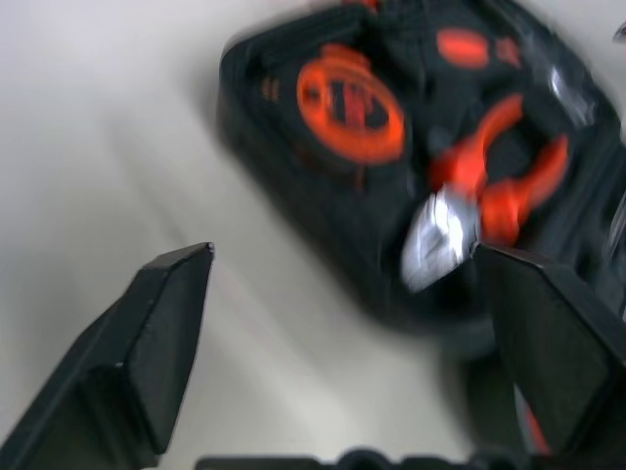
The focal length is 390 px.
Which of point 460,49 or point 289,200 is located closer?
point 289,200

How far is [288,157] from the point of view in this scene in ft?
0.448

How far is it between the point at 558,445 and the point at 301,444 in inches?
2.75

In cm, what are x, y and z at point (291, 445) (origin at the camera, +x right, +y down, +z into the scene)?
(-0.6, 6.1, 11.2)

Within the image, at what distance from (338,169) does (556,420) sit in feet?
0.317

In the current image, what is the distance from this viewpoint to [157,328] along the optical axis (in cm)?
6.7

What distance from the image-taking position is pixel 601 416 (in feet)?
0.199

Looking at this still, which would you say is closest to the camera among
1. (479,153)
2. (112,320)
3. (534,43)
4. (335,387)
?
(112,320)

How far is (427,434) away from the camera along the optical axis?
5.00 inches

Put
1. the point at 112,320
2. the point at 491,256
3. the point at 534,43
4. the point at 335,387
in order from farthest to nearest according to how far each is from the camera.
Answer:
the point at 534,43
the point at 335,387
the point at 491,256
the point at 112,320

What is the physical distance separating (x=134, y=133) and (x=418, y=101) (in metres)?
0.120

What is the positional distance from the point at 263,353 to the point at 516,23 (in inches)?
10.07

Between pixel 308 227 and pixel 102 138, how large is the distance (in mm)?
76

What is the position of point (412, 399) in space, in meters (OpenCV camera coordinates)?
(0.034, 0.056, 0.131)

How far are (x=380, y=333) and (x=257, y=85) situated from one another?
3.98 inches

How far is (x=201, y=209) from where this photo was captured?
0.132 metres

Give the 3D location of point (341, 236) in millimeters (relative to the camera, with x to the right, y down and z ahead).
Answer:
(10, 0, 135)

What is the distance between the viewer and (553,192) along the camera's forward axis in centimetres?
18.9

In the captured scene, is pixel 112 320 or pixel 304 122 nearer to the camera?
pixel 112 320

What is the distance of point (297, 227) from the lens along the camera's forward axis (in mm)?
144

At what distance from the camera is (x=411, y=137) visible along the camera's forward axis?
16.3cm

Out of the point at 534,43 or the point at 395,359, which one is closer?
the point at 395,359

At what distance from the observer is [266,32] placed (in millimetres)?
151
